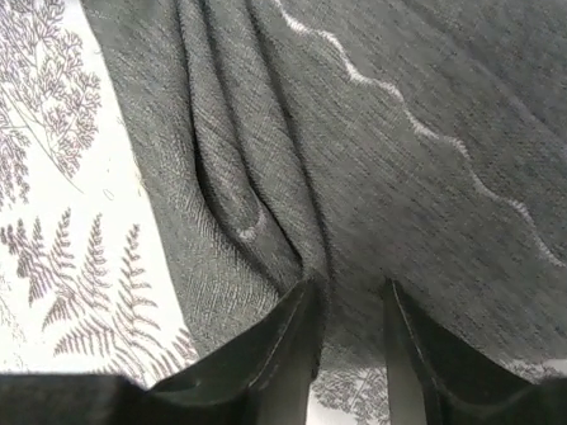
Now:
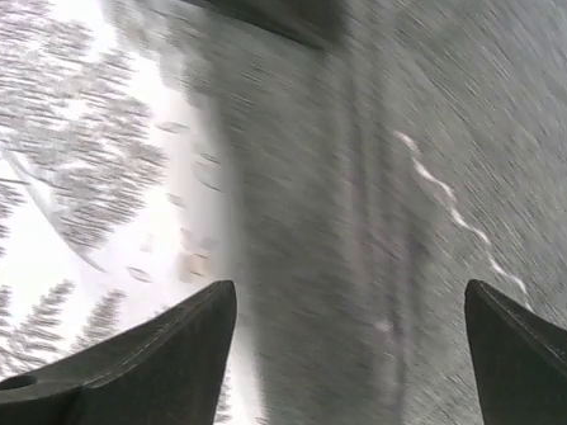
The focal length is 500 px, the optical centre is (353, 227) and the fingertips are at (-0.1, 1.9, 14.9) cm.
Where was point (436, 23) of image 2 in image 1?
out of view
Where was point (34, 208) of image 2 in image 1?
[39, 147]
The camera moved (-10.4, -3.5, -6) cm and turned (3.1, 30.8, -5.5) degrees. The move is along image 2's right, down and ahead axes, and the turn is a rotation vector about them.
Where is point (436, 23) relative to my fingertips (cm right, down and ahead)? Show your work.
Same point in image 1: out of view, so can't triangulate
Depth by eye ~ 17.4 cm
Right of the camera = (x - centre x) * depth / focal length = (436 - 353) * 17.4 / 500 = 2.9 cm
Down from the camera = (y - centre y) * depth / focal length = (23 - 227) * 17.4 / 500 = -7.1 cm
From the fingertips = (right, down, depth) - fingertips = (2.9, -7.1, 17.4) - (-0.1, 1.9, 14.9) = (3.0, -9.0, 2.5) cm
Would the fingertips close on that exact spot? no
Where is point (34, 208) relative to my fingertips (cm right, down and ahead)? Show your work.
Same point in image 1: (39, 147)
Lens distortion: small
Corrected for the turn = (39, 147) rotated by (-3.1, -30.8, 5.5) degrees = (-589, 46)
Parallax in x = -589 - 34 = -623 px
Pixels from centre = -589 - 353 = -942 px
Depth = (focal length * move right - pixels from centre * move ahead) / parallax = (500 * (-10.4) - (-942) * (-6)) / (-623) = (-5200 - 5652) / (-623) = -10852 / (-623) = 17.4 cm
Right of the camera ~ -11.3 cm
Down from the camera ~ -0.7 cm
From the fingertips = (right, down, depth) - fingertips = (-11.3, -0.7, 17.4) - (-0.1, 1.9, 14.9) = (-11.2, -2.6, 2.5) cm
Would the fingertips close on that exact spot? no
